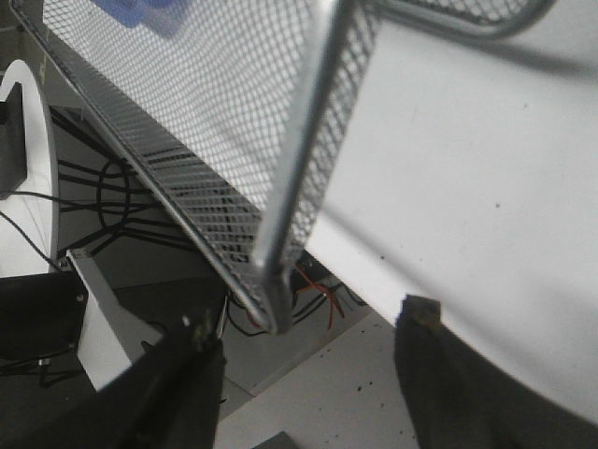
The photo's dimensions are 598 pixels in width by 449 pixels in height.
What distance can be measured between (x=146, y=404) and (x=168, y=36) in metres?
0.359

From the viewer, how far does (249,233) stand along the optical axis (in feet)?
0.529

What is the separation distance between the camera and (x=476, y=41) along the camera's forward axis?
18.6cm

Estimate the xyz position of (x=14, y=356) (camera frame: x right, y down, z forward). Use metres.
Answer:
(-0.312, 0.158, 0.514)

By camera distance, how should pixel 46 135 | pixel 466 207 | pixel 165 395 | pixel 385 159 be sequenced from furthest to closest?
pixel 46 135 → pixel 385 159 → pixel 466 207 → pixel 165 395

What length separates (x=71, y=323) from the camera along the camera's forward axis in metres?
0.534

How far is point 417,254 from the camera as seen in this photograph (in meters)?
0.210

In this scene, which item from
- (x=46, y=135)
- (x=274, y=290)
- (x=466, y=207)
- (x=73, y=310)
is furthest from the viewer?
(x=46, y=135)

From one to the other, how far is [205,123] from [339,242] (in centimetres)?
15.7

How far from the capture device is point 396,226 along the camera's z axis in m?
0.217

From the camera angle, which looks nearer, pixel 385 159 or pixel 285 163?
pixel 285 163

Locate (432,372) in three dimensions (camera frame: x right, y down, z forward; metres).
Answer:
(0.025, 0.030, 0.086)

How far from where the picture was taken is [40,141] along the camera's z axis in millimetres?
867

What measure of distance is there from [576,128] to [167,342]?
152mm

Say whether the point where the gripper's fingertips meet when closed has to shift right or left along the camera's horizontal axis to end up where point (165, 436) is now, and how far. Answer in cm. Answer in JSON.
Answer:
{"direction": "left", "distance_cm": 2.5}

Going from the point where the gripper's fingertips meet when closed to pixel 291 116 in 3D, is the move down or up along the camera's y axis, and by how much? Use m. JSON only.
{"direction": "up", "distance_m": 0.049}

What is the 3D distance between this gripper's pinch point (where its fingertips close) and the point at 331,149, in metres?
0.069

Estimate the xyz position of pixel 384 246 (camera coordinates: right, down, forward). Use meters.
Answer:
(0.043, 0.016, 0.223)

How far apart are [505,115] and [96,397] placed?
167 millimetres

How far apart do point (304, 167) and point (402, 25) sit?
0.157 metres

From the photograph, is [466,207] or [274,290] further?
[466,207]

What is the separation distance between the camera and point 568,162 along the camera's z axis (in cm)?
16.4

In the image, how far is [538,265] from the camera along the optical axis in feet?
0.565

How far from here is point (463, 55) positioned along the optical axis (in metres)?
0.190

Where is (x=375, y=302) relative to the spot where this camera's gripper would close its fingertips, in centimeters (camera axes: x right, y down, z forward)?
(3.6, 1.2, 11.3)

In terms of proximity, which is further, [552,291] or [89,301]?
[89,301]

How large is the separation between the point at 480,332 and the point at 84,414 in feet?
0.530
